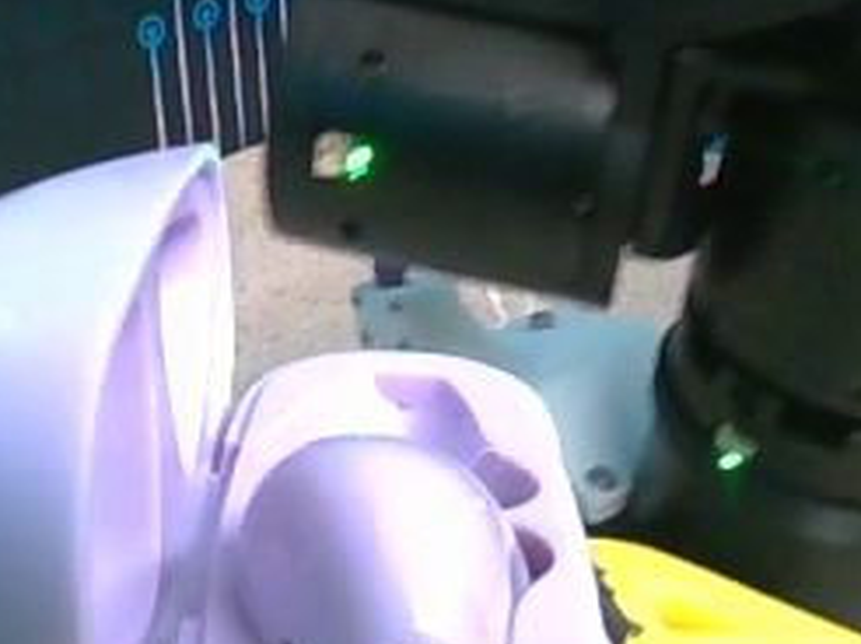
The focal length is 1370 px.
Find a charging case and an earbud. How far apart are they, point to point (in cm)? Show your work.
Charging case: at (43, 456), depth ≈ 5.2 cm
Earbud: at (379, 561), depth ≈ 5.7 cm
Gap across the image ≈ 1.4 cm
Depth gap = 5.7 - 5.2 = 0.5 cm
Total distance = √(gap across the image² + depth gap²) = √(1.4² + 0.5²) = 1.5 cm
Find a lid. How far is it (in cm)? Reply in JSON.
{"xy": [36, 376], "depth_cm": 5.5}
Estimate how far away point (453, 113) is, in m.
0.20
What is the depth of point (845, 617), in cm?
22.6
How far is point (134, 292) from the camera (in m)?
0.06
